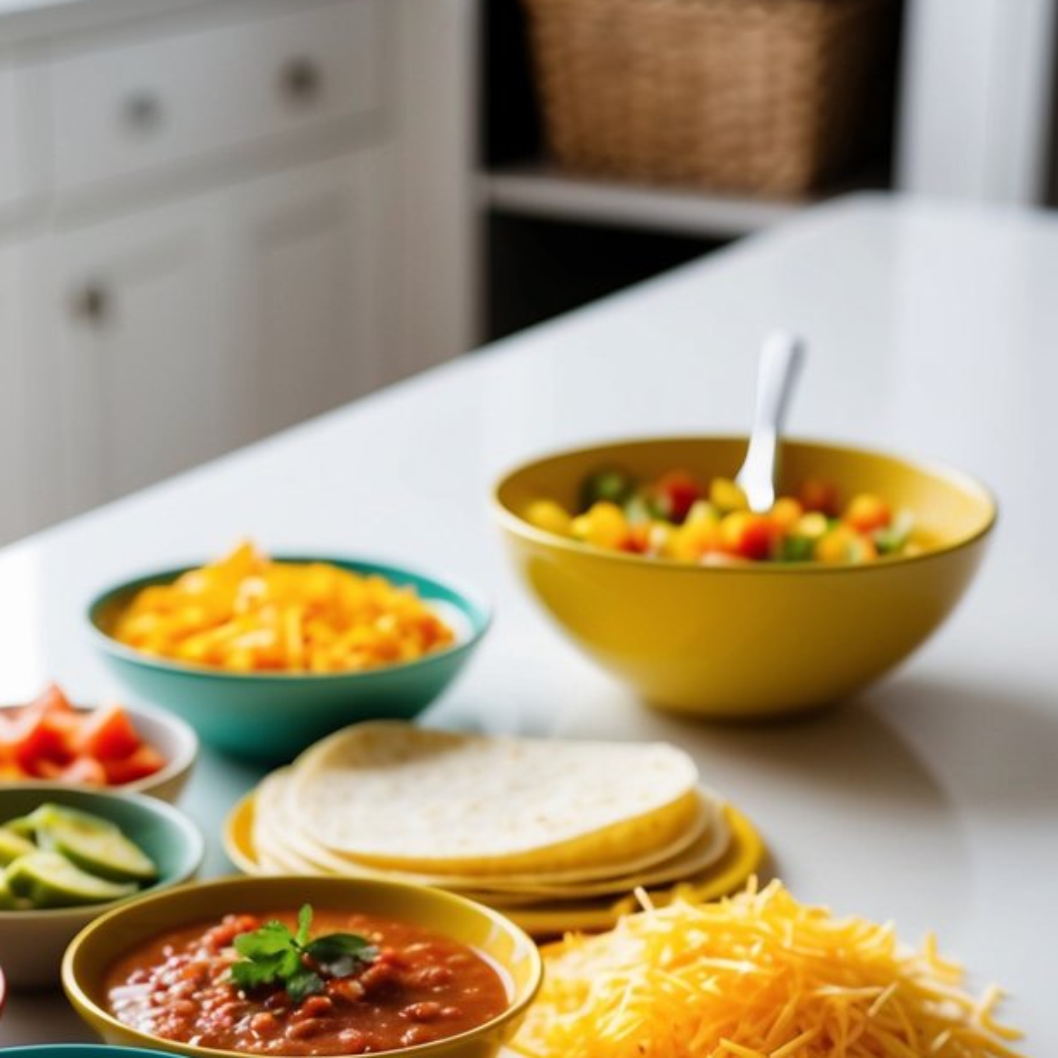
Taking depth into account, the yellow bowl @ x=747, y=605 and the pile of shredded cheese @ x=762, y=1024 are 0.36 m apart.
Looking through the camera, the spot at x=909, y=496 is about 1.84 m away.
Measured from the camera, the yellow bowl @ x=747, y=605 is 1.68 m away.
The pile of shredded cheese @ x=762, y=1024 is at a depth of 1.37 m.
In this image, the depth of the spot at x=594, y=1031 is roughly 1.38 m.
The depth of the spot at x=968, y=915 is 1.55 m.
